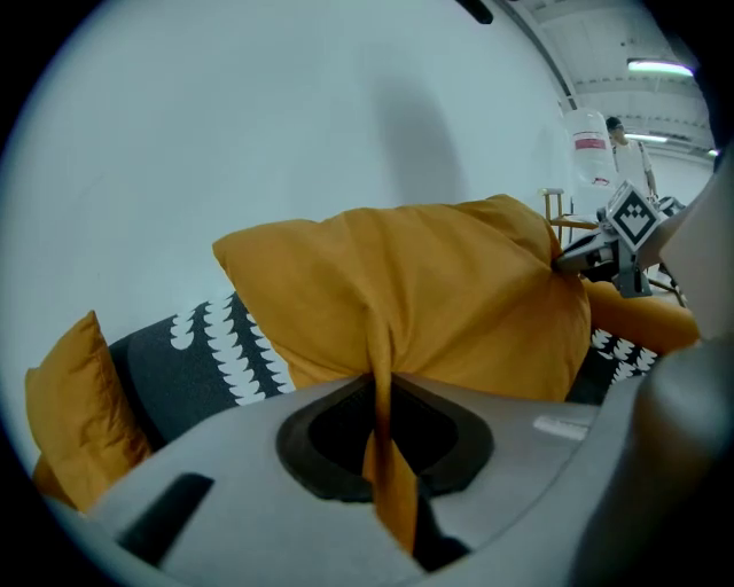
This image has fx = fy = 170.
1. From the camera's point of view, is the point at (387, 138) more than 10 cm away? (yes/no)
yes
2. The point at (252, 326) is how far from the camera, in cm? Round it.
19 cm
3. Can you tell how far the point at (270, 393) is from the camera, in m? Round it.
0.19 m
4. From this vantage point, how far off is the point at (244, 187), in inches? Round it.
8 in
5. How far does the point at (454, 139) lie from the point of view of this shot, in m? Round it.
0.31 m
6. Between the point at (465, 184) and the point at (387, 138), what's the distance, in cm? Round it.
22 cm
